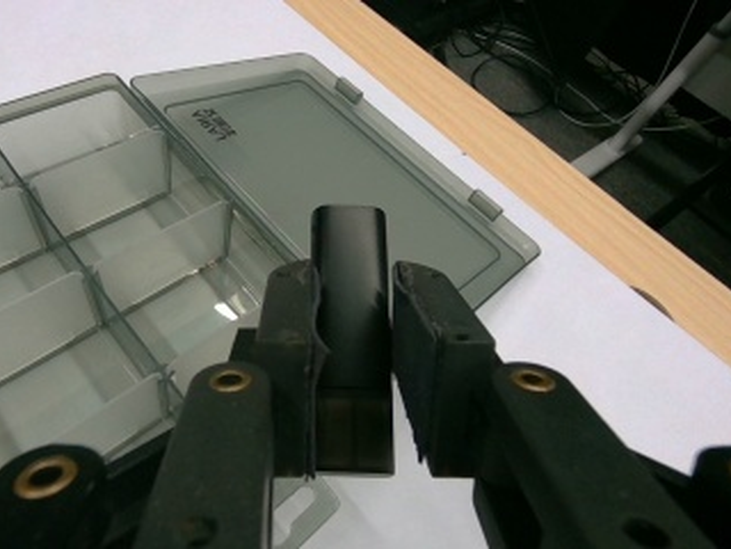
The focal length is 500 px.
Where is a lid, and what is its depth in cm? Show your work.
Location: (332, 161)
Edge pixels: (203, 69), (483, 301)
Apparent span = √((483 − 203)² + (301 − 69)²) = 364 px
True span ≈ 20.0 cm
Distance from the camera = focal length × true span / apparent span = 500 × 20.0 / 364 = 27.5 cm
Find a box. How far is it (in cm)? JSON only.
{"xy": [1, 287], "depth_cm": 21.1}
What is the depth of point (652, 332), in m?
0.263
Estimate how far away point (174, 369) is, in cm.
16.5
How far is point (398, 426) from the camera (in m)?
0.211
